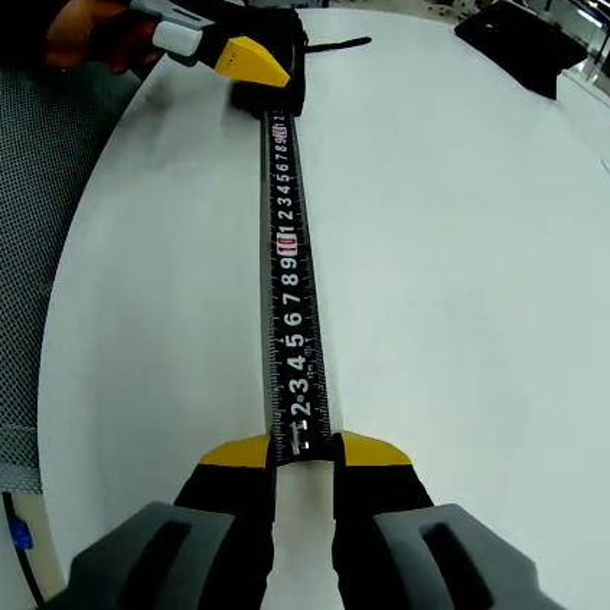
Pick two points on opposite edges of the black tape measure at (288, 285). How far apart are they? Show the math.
Real span: about 2.1 cm
Endpoints: (268, 288), (314, 283)
Span in pixels = sqrt((314 - 268)^2 + (288 - 283)^2) = 46 px
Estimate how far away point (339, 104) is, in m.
0.23
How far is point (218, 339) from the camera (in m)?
0.14
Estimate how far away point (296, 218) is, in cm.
15.7
